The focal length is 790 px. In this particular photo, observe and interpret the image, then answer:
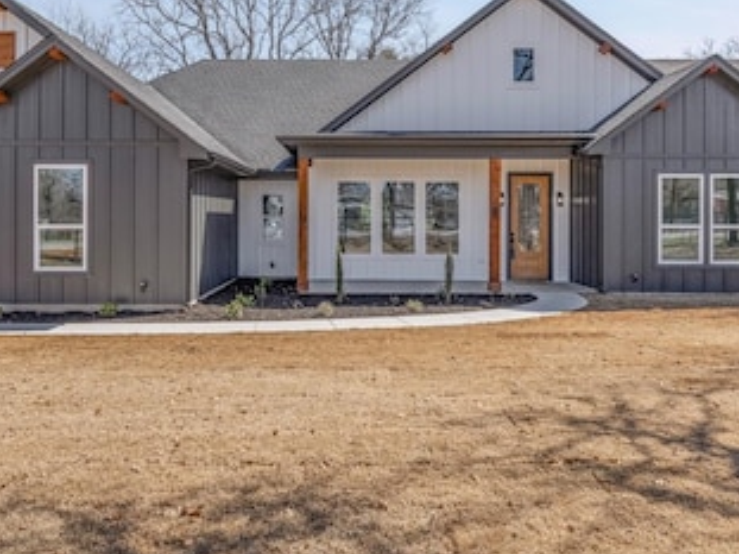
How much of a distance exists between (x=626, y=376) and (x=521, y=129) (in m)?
8.74

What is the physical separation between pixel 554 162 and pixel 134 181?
8395 millimetres

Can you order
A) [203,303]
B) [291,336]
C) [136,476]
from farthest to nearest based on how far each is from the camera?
1. [203,303]
2. [291,336]
3. [136,476]

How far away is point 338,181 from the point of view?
1553 centimetres

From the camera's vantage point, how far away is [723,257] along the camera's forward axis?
46.5 ft

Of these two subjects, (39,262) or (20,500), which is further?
(39,262)

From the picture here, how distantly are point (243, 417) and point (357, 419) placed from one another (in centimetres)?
87

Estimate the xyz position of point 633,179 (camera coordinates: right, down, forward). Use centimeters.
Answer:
(459, -174, 1397)

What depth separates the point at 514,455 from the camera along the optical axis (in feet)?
17.3

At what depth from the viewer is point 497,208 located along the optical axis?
1425 centimetres

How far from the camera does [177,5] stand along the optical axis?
104 feet

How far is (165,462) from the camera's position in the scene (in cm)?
502

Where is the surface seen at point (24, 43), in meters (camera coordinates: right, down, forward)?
(-5.81, -3.93, 12.76)

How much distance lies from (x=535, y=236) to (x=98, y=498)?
42.0ft

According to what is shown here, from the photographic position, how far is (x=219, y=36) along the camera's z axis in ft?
104

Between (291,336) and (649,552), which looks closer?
(649,552)

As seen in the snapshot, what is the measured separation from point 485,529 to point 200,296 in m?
9.57

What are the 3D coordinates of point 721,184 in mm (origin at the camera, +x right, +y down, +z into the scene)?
(6110, -1654, 14020)

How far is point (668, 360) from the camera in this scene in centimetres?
847

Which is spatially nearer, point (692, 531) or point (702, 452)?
point (692, 531)

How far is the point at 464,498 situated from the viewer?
4514 millimetres

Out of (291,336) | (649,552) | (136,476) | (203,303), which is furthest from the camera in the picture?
(203,303)

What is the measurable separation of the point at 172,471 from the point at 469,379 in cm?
339
